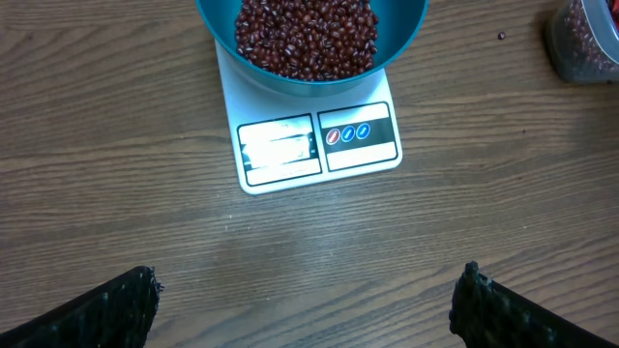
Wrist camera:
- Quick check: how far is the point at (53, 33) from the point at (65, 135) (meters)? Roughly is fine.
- 0.10 meters
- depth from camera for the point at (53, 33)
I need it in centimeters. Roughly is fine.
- 30 centimeters
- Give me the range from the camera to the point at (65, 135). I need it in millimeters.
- 286 millimeters
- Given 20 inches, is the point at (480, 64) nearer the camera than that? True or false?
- true
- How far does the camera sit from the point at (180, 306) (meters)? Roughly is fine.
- 0.27 meters
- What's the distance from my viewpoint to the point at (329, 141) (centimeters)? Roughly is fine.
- 29 centimeters
